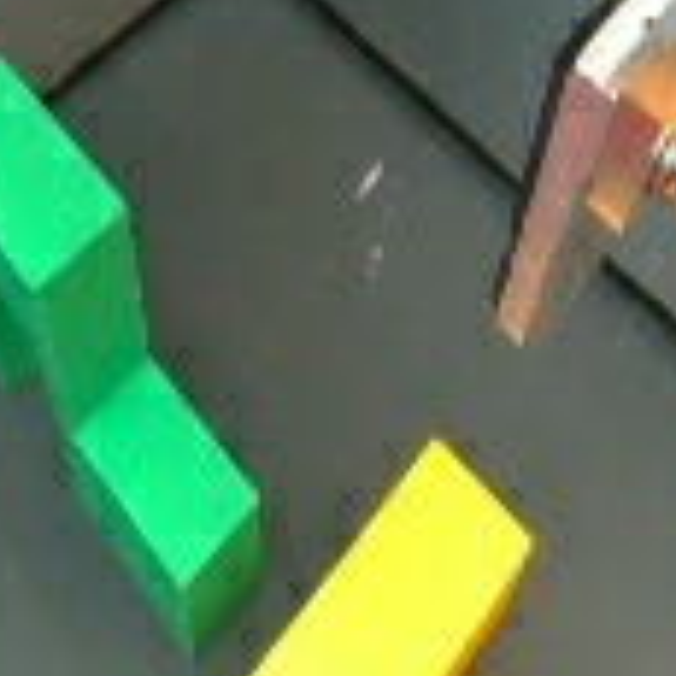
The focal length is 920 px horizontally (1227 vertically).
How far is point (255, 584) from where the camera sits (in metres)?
0.30

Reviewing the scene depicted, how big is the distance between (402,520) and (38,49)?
222 mm

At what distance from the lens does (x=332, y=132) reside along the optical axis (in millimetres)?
387

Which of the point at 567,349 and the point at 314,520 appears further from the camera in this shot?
the point at 567,349

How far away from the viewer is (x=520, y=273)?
0.458ft

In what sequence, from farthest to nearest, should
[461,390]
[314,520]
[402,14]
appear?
[402,14]
[461,390]
[314,520]

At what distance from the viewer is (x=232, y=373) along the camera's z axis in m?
0.34

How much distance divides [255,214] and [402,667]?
0.521 ft

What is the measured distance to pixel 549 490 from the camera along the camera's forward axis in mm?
324

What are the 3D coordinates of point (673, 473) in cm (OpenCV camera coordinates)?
(11.5, 3.5, 33.0)

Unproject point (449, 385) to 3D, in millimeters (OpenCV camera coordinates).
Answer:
(40, 12, 339)

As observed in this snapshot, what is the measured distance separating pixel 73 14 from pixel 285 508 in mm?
190

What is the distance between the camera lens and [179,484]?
0.27 metres

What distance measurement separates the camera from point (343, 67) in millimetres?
403

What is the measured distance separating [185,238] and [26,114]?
0.377 feet

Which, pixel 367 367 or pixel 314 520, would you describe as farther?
pixel 367 367

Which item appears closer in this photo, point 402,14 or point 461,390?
point 461,390

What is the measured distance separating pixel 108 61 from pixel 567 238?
30.7 centimetres

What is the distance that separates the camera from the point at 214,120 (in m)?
0.39

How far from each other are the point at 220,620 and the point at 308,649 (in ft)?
0.13

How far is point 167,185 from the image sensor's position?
37.0cm

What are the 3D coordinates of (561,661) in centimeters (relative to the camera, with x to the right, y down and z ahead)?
(6.9, 7.6, 29.9)

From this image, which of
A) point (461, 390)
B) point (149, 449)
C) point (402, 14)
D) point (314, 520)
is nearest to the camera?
point (149, 449)
